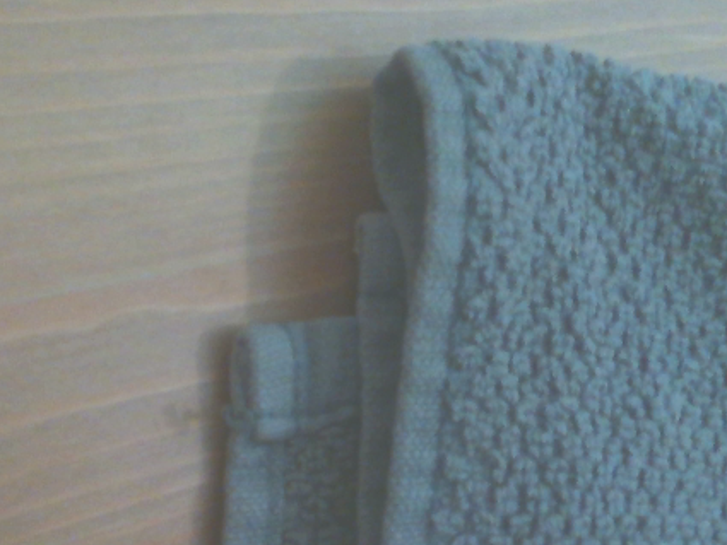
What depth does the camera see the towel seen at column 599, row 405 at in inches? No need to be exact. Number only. 6
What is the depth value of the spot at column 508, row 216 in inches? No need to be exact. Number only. 6
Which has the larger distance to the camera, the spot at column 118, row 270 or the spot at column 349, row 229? spot at column 349, row 229
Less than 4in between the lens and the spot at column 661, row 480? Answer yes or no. No.
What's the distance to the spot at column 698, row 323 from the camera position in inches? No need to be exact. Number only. 7
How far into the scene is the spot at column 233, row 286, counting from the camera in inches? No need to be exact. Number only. 6
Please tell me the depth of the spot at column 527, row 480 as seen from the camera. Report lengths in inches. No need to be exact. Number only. 6
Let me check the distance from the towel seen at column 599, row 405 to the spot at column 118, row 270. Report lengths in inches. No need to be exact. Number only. 3
